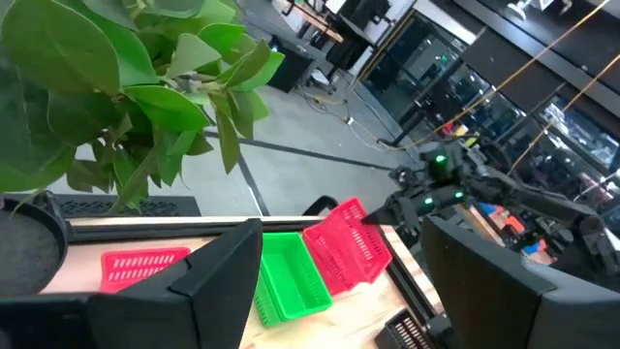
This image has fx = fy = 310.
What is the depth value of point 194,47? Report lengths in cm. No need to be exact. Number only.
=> 13
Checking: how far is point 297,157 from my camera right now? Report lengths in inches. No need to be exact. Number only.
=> 116
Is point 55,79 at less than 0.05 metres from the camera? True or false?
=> false
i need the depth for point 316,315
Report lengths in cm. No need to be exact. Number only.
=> 60
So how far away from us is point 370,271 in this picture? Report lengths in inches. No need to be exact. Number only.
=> 25
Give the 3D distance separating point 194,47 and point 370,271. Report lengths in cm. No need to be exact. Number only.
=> 58
